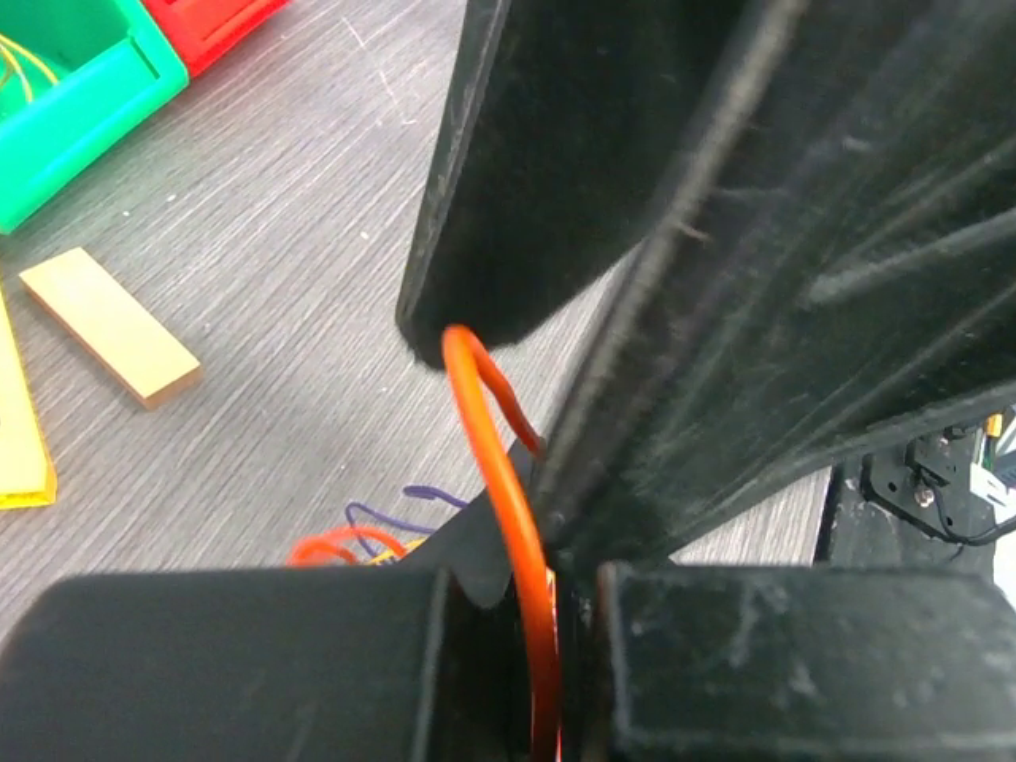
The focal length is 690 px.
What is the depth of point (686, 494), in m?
0.07
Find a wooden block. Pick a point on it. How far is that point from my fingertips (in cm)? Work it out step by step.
Where the fingertips would meet: pixel (550, 467), depth: about 14.9 cm
Wooden block: pixel (81, 294), depth: about 28.0 cm
Forward = object depth - fingertip depth = 28.0 - 14.9 = 13.1 cm
Right of the fingertips: about -19.6 cm
Down from the fingertips: about -5.5 cm
Distance = sqrt(forward^2 + right^2 + down^2) = sqrt(13.1^2 + (-19.6)^2 + (-5.5)^2) = 24.2 cm
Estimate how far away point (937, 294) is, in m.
0.07
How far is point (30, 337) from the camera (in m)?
0.28
